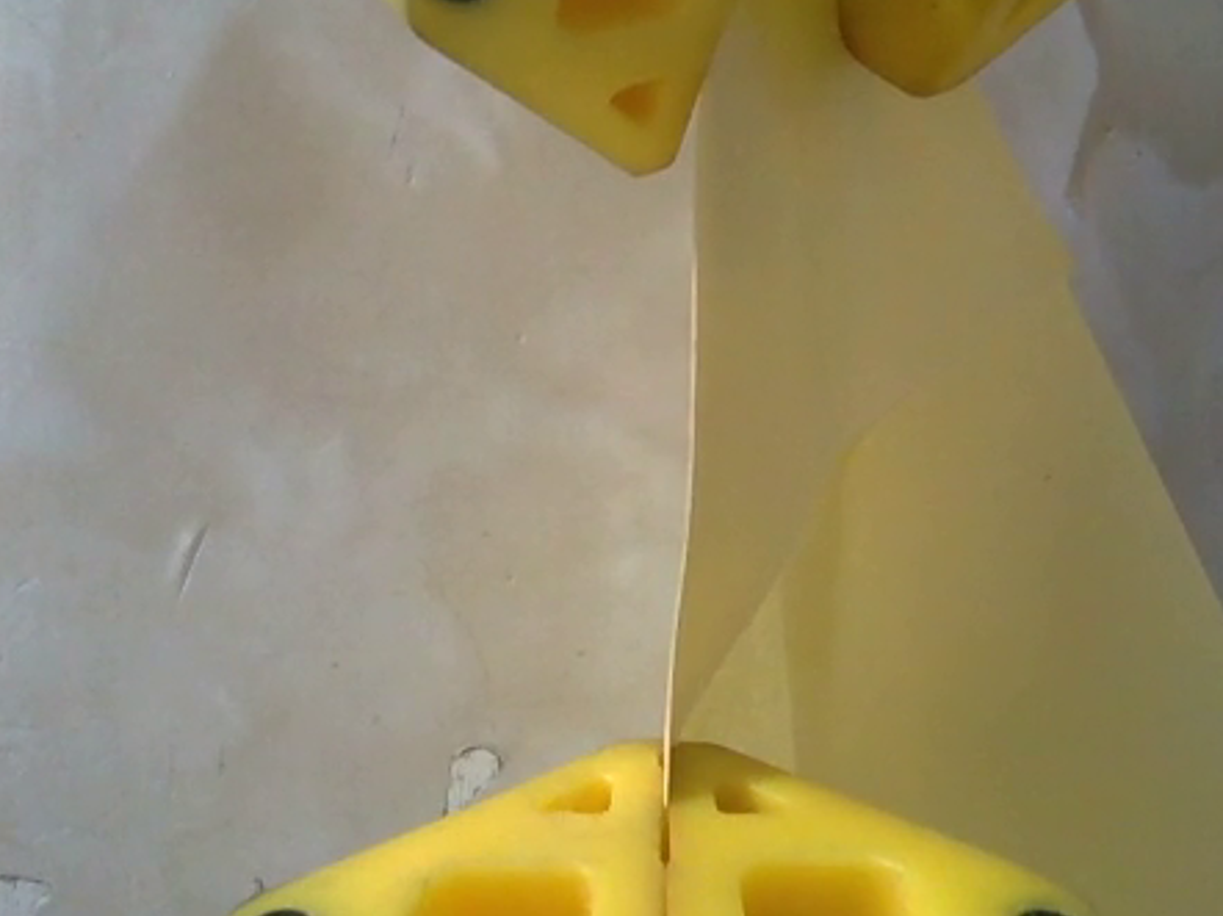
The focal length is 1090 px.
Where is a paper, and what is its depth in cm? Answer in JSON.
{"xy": [950, 612], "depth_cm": 13.3}
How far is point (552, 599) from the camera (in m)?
0.133
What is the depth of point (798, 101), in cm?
12.2
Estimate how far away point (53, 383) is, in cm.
12.5
